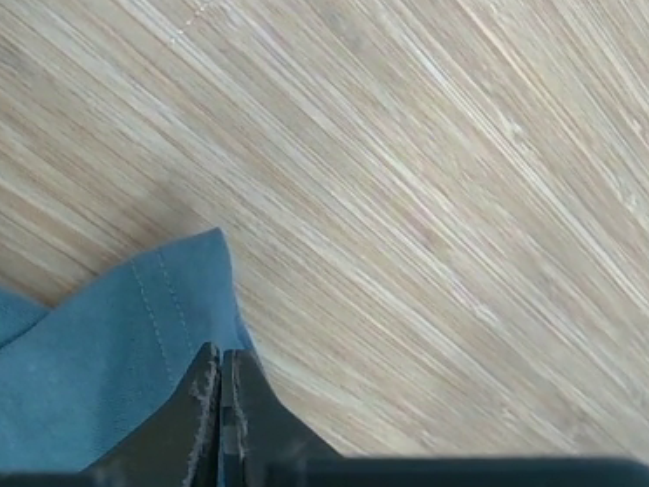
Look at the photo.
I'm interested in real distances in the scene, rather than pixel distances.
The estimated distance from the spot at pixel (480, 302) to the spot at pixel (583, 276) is 49 millimeters.
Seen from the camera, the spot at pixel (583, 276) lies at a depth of 256 millimeters.
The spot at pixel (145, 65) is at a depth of 162 millimeters.
